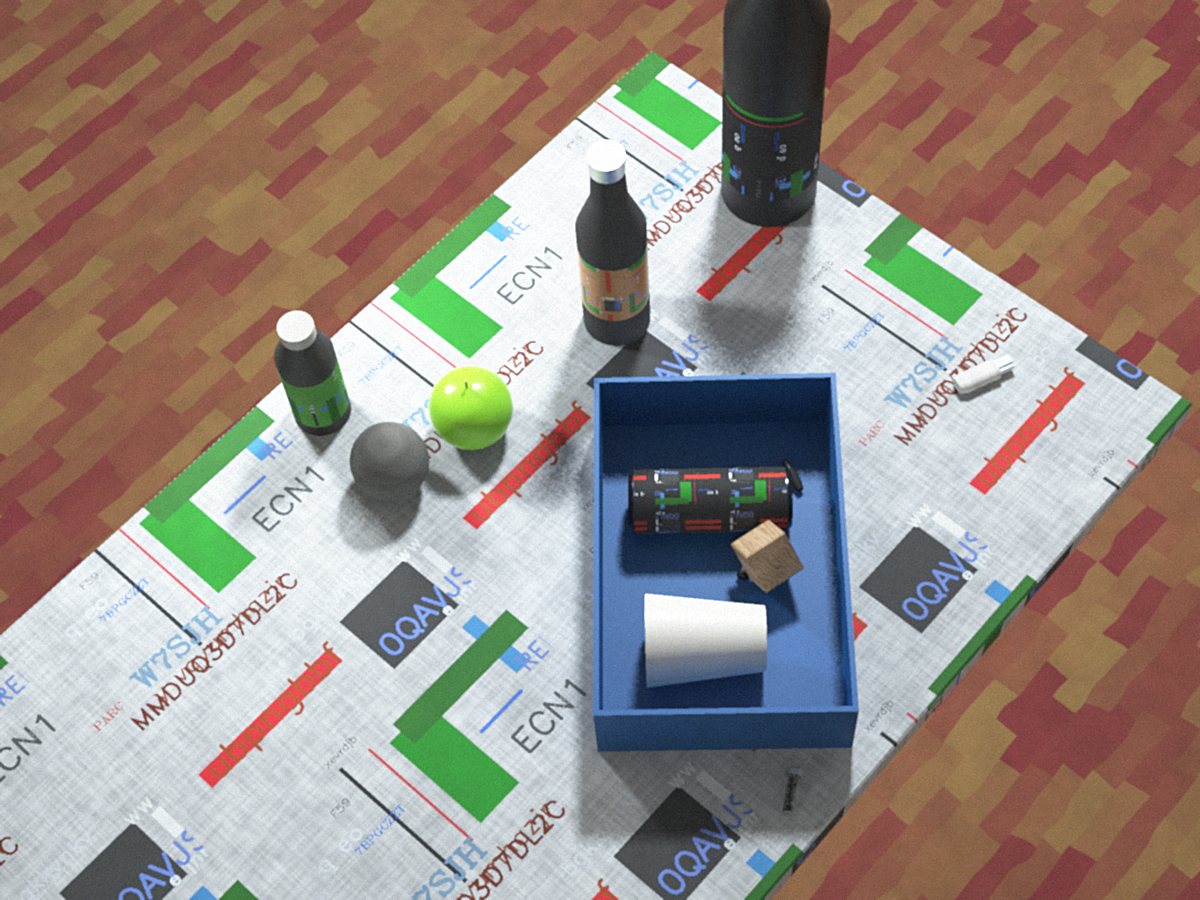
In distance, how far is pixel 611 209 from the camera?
160.4 centimetres

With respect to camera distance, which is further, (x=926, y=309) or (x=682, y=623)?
(x=926, y=309)

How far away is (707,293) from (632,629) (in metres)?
0.337

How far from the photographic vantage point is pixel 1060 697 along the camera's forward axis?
2.572 meters

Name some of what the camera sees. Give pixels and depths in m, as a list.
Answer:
- cube (767, 556): 1.583 m
- ball (389, 461): 1.634 m

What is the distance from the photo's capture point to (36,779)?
1.575m

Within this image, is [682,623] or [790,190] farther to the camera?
[790,190]

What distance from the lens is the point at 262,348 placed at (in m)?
2.896

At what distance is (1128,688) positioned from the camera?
2.574m

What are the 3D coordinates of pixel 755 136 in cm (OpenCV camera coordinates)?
(13.3, -26.9, 170.2)

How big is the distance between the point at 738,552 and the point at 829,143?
155.8cm

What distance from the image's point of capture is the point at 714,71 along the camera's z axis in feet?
10.227

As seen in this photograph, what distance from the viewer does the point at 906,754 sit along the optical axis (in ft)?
8.342

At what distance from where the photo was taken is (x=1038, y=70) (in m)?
3.089

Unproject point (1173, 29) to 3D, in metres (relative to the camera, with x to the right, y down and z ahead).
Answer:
(0.900, -0.660, 3.118)

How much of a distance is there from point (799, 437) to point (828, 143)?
142.8 centimetres

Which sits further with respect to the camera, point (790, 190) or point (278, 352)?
point (790, 190)

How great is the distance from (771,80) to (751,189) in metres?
0.152
